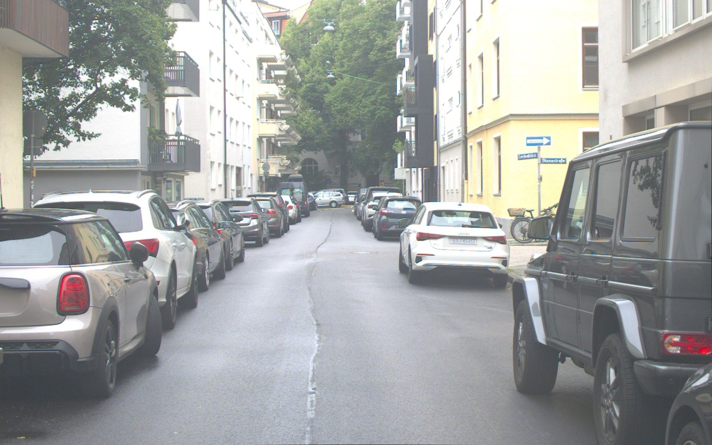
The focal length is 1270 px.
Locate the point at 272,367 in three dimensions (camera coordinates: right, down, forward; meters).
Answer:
(-0.73, 1.34, 11.48)

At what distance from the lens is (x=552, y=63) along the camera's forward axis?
40.1 meters

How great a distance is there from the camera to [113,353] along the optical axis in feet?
30.8

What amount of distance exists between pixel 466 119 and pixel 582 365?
48851mm

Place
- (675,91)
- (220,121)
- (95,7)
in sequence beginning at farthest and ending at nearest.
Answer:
1. (220,121)
2. (95,7)
3. (675,91)

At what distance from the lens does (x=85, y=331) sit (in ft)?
30.2

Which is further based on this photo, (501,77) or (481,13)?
(481,13)

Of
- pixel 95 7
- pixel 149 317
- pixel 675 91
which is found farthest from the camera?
pixel 95 7

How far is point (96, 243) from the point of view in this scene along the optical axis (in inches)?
371

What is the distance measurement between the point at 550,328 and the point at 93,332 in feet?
11.3

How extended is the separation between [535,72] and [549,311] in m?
31.1

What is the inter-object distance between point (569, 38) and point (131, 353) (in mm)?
31788

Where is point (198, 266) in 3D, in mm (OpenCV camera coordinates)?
(-2063, 643, 16850)

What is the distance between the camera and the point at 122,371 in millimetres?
9751

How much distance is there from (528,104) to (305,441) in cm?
3316

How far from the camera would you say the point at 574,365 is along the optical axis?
33.1 ft

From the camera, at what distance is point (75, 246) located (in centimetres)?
949

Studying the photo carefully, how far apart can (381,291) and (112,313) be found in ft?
35.6

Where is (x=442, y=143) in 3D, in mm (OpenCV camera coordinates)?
(4879, -4075, 69741)

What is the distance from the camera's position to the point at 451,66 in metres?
65.5

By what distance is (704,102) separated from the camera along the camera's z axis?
64.4 feet

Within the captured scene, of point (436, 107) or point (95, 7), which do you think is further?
point (436, 107)

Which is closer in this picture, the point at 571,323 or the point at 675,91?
the point at 571,323
